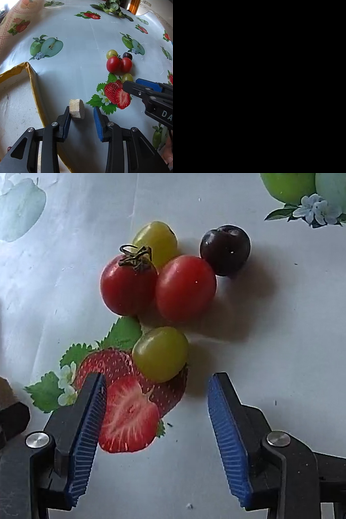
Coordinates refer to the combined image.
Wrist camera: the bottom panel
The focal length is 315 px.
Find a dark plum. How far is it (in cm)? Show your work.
Location: (224, 250)
Opposite edges: (210, 229), (242, 267)
Apparent size = √((242 − 210)² + (267 − 229)²) = 50 px
Actual size ≈ 2.4 cm
Distance from the camera = focal length × actual size / apparent size = 315 × 2.4 / 50 = 15.1 cm
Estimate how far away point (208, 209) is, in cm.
18.0
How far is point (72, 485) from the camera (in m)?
0.068
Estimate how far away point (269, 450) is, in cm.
7.3
